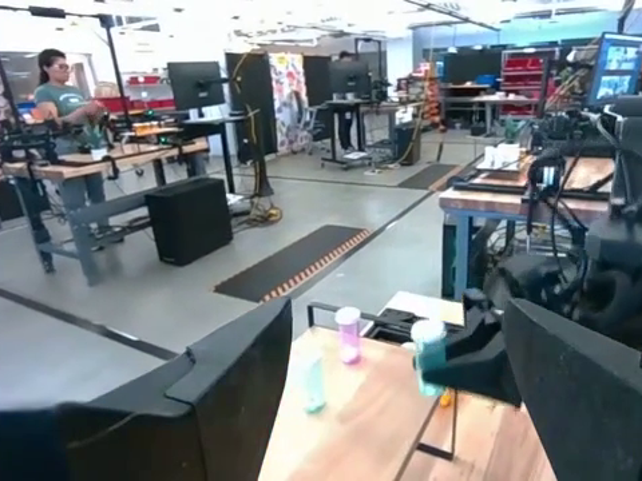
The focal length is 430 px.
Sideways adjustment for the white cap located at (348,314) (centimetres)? Left: 3.3 centimetres
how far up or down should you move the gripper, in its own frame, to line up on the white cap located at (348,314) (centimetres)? Down: 18.4 centimetres
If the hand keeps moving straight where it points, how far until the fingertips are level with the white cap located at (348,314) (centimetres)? 33.1 centimetres
